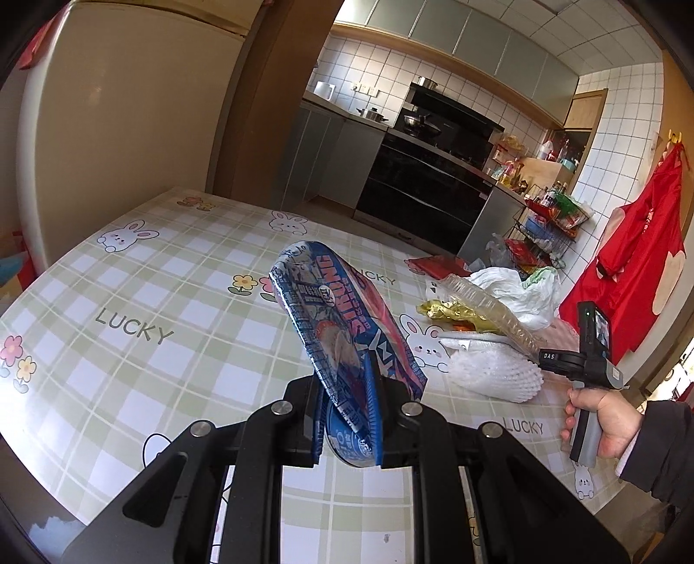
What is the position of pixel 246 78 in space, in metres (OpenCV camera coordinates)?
(-0.253, -0.537, 0.491)

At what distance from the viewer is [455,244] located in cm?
202.4

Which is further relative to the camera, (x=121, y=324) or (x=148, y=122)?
(x=148, y=122)

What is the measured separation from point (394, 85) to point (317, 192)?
4.267 ft

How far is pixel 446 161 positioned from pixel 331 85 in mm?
1237

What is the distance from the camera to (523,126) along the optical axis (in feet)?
5.824

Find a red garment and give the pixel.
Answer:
(638, 268)

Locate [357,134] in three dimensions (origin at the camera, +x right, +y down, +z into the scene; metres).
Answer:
(0.089, -1.137, 1.743)

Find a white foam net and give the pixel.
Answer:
[494,368]

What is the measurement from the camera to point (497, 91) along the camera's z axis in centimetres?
158.9

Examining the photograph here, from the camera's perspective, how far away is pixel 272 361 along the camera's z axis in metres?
0.235

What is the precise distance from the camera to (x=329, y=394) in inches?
3.54

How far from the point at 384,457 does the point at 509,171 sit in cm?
225.4

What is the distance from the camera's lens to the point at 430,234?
2.041 metres

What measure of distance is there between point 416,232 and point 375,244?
163.8 centimetres

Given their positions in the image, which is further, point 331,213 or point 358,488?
point 331,213

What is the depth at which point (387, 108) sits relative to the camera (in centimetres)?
203.2

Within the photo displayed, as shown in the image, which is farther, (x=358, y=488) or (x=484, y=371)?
(x=484, y=371)

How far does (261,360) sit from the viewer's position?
23.2 centimetres
